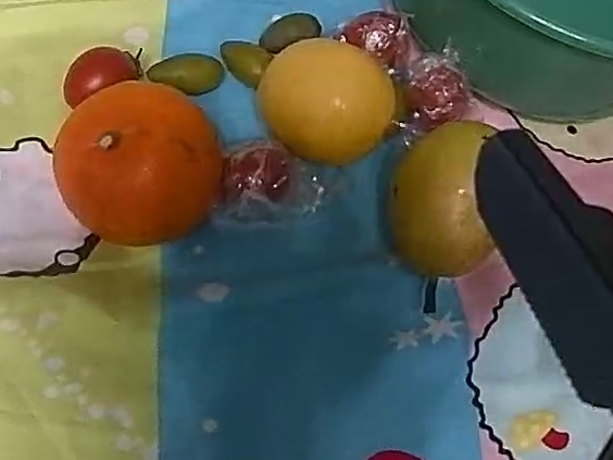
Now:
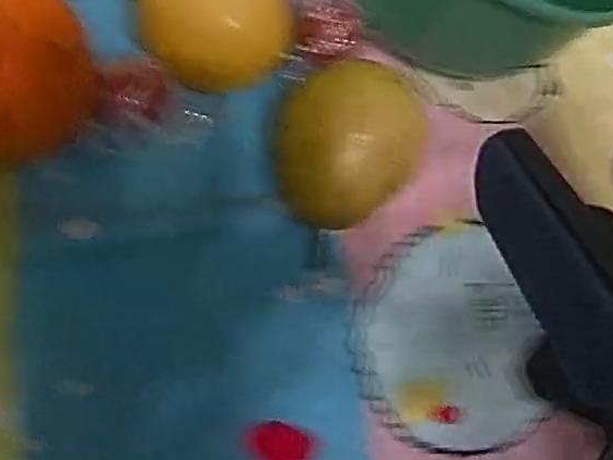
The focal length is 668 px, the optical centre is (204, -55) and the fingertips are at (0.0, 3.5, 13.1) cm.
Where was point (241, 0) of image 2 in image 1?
[346, 81]
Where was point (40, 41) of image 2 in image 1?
[166, 137]
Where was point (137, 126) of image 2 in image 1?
[259, 202]
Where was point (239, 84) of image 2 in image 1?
[354, 155]
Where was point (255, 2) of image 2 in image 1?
[360, 81]
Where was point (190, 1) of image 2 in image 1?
[300, 88]
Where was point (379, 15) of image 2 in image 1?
[480, 76]
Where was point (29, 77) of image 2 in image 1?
[158, 168]
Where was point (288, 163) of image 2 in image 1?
[397, 222]
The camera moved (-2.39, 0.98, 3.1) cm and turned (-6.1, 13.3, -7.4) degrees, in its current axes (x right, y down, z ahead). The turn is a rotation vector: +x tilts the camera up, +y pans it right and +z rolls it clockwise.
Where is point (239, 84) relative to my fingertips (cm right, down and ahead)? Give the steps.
Same point in image 1: (354, 155)
Lens distortion: too large to triangulate
Depth ≈ 24.5 cm
Right of the camera = (x - centre x) × depth / focal length = (239 - 204) × 24.5 / 668 = 1.3 cm
Down from the camera = (y - centre y) × depth / focal length = (84 - (-55)) × 24.5 / 668 = 5.1 cm
From the fingertips = (right, down, depth) - fingertips = (1.3, 5.1, 24.5) - (0.0, 3.5, 13.1) = (1.3, 1.6, 11.4) cm
Is that point where the fingertips would close? no
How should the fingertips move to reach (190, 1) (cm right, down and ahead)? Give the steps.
Same point in image 1: (300, 88)
Lens distortion: small
Corrected for the turn = (300, 88) rotated by (6.1, -13.3, 7.4) degrees = (130, 15)
Shift in x = 130 - 190 = -60 px
Pixels from centre = 130 - 204 = -74 px
Depth = (focal length × move right - pixels from centre × move ahead) / shift = (668 × (-2.39) - (-74) × 3.1) / (-60) = (-1596.52 - (-229.4)) / (-60) = -1367.12 / (-60) = 22.8 cm
Right of the camera = (x - centre x) × depth / focal length = (190 - 204) × 22.8 / 668 = -0.5 cm
Down from the camera = (y - centre y) × depth / focal length = (1 - (-55)) × 22.8 / 668 = 1.9 cm
From the fingertips = (right, down, depth) - fingertips = (-0.5, 1.9, 22.8) - (0.0, 3.5, 13.1) = (-0.5, -1.6, 9.7) cm
Is that point where the fingertips would close? no
